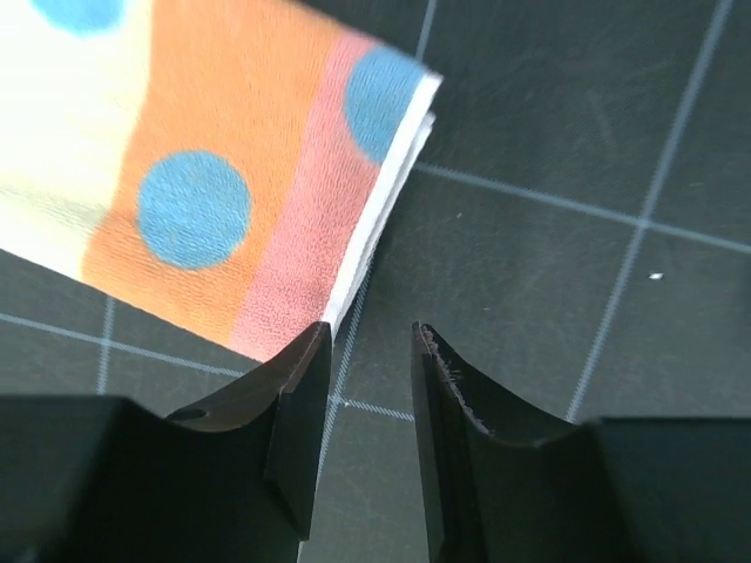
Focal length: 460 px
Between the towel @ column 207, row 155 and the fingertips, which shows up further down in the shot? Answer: The fingertips are further down in the shot.
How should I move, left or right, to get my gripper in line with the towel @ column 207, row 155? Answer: Relative to my fingers, the towel @ column 207, row 155 is on my left.
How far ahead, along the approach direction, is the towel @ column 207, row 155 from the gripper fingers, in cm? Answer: The towel @ column 207, row 155 lies ahead of the gripper tips, along the gripper axis, by 6.3 centimetres.
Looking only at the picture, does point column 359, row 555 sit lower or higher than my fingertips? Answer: In the picture, point column 359, row 555 appears lower than the fingertips.
